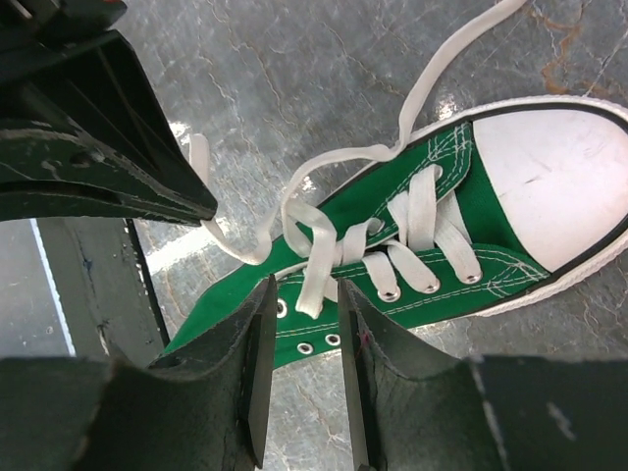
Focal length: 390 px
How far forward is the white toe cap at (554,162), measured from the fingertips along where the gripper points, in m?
0.035 m
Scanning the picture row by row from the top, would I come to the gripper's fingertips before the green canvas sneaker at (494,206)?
no
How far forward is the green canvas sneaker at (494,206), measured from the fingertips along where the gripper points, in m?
0.027 m
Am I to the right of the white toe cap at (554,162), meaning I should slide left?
no
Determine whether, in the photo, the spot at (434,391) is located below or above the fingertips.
below
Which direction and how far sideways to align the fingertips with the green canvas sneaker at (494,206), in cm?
right by 7.5 cm
